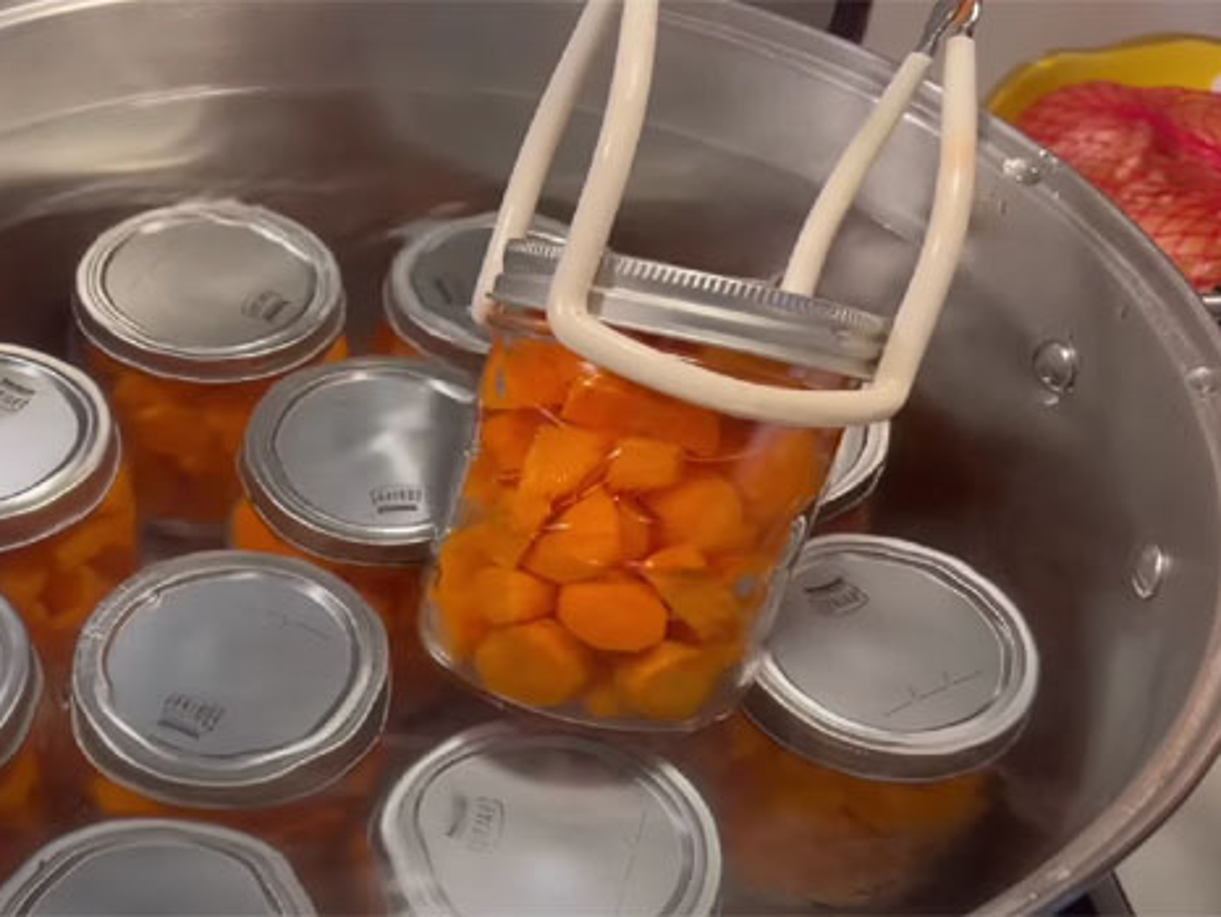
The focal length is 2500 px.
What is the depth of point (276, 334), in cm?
73.0
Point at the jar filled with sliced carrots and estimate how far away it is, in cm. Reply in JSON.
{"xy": [632, 496], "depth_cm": 60.1}
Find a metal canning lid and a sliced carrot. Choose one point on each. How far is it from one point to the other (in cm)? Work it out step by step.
Metal canning lid: pixel (703, 310), depth ≈ 56.8 cm
Sliced carrot: pixel (640, 412), depth ≈ 58.8 cm
Difference across the image ≈ 2.6 cm
Depth difference = 58.8 - 56.8 = 2.0 cm
Distance = √(difference across the image² + depth difference²) = √(2.6² + 2.0²) = 3.3 cm
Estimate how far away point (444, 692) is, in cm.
66.6
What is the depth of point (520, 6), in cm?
77.0
